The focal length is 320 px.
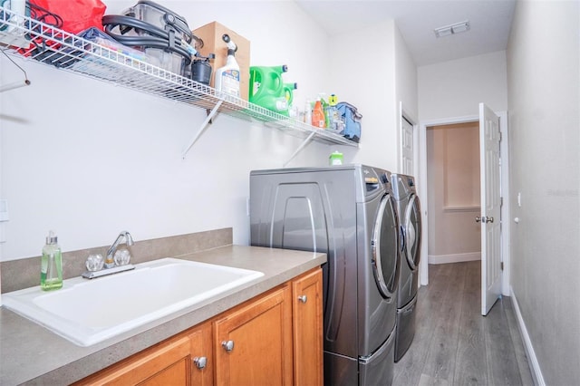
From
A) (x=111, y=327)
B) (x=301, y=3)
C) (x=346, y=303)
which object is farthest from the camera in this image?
(x=301, y=3)

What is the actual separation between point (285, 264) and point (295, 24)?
216cm

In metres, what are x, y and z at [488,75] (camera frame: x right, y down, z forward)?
(2.35, -1.39, 3.77)

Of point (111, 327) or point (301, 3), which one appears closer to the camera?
point (111, 327)

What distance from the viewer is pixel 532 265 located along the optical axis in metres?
2.20

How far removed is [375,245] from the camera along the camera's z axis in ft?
5.24

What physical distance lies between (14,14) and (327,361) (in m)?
1.81

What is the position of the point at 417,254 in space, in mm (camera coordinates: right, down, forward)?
(986, 474, 2463)

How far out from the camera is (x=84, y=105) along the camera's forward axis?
4.02 ft

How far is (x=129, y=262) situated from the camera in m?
1.32

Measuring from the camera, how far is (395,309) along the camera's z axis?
197 cm

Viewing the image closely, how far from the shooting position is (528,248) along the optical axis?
2377mm

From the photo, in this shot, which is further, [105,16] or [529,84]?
[529,84]

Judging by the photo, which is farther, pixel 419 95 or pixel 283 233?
pixel 419 95

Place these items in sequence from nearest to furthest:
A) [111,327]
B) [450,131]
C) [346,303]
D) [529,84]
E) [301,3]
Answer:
[111,327], [346,303], [529,84], [301,3], [450,131]

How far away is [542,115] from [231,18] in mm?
1915

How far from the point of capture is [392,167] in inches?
114

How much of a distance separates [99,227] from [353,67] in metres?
2.70

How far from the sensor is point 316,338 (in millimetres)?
1491

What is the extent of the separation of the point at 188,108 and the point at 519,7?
274 centimetres

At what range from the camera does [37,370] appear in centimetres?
58

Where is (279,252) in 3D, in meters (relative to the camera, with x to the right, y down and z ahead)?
(-0.05, 0.31, 1.64)

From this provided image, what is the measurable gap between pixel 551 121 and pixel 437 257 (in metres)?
3.94
